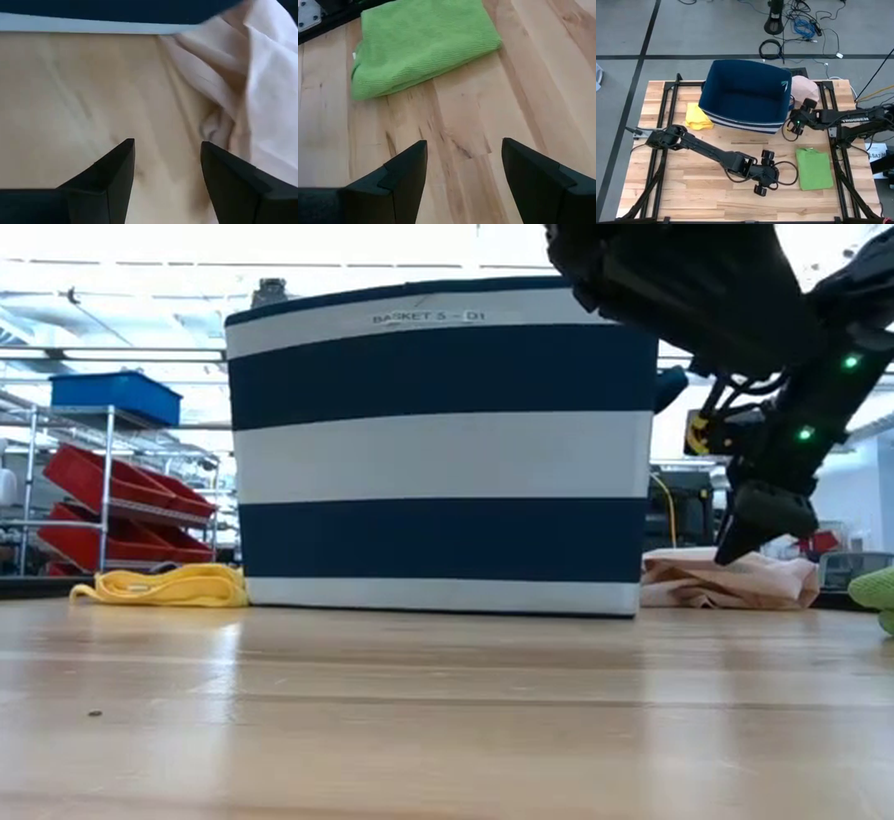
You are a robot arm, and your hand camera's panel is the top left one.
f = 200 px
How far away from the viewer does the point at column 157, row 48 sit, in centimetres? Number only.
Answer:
18.8
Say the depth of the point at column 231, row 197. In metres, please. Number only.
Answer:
0.073
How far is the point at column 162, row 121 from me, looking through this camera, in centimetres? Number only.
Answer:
18.0
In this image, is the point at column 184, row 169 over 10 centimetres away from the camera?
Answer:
Yes
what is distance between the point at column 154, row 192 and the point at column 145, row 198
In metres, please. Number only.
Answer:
0.010
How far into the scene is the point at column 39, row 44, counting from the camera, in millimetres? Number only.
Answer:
137
